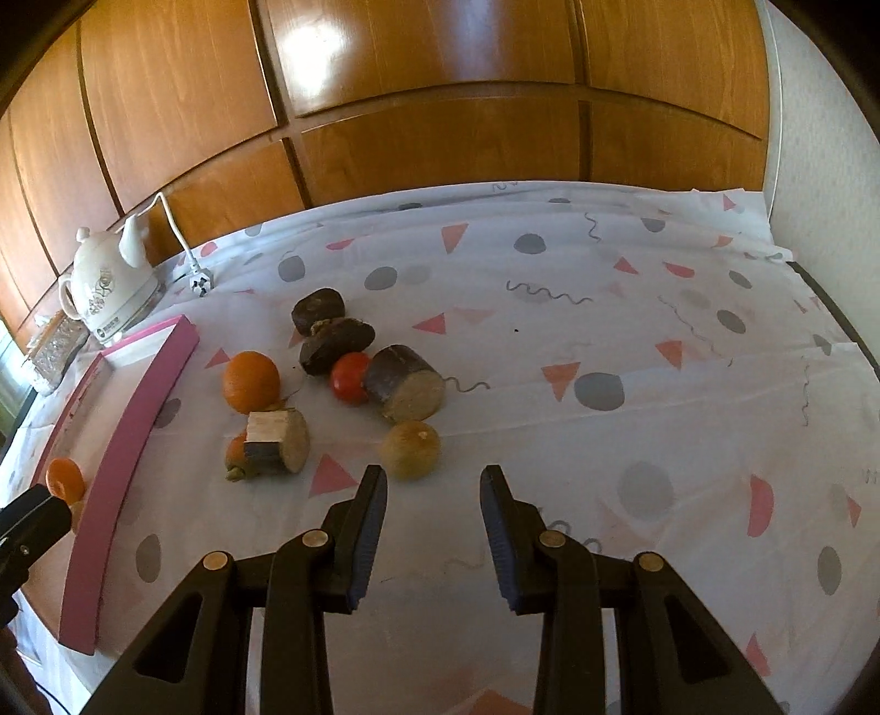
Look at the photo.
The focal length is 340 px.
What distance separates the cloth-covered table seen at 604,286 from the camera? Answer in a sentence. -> From the look of it, the cloth-covered table seen at 604,286 is 239mm from the camera.
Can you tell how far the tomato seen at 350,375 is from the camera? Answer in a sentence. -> From the lens, the tomato seen at 350,375 is about 182mm away.
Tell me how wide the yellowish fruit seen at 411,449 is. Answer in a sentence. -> The width of the yellowish fruit seen at 411,449 is 28mm.
